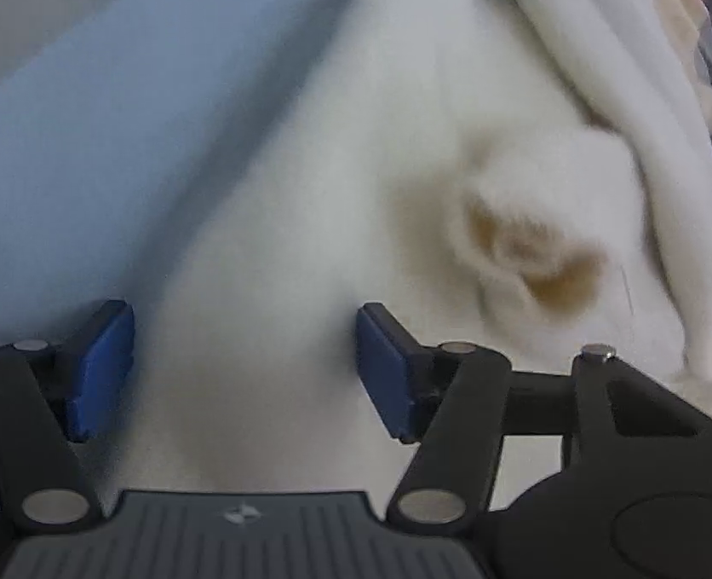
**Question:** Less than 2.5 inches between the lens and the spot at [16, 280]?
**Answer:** no

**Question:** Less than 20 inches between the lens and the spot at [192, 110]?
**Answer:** yes

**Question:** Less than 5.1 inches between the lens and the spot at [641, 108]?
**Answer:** no

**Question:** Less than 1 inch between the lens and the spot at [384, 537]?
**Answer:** no

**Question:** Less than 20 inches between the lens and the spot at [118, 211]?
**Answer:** yes

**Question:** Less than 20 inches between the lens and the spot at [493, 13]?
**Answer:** yes

